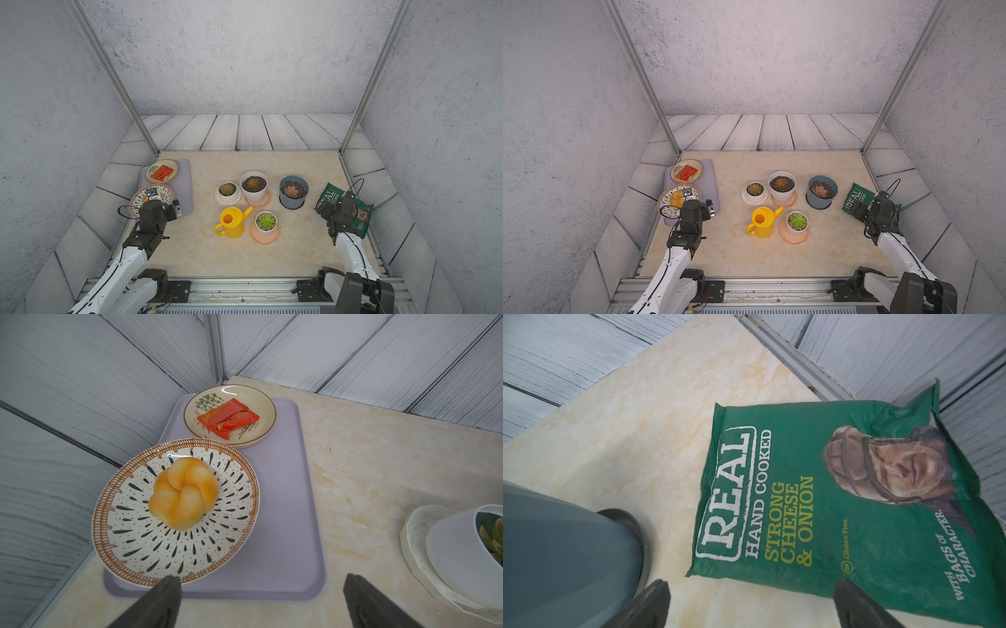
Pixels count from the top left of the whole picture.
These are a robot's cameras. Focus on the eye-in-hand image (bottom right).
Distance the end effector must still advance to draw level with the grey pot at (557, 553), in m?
The grey pot at (557, 553) is 0.022 m ahead.
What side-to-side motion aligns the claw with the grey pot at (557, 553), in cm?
I'd say 13.2 cm left.
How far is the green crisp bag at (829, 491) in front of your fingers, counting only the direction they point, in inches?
2.8 in ahead.
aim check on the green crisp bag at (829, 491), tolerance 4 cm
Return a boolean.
false
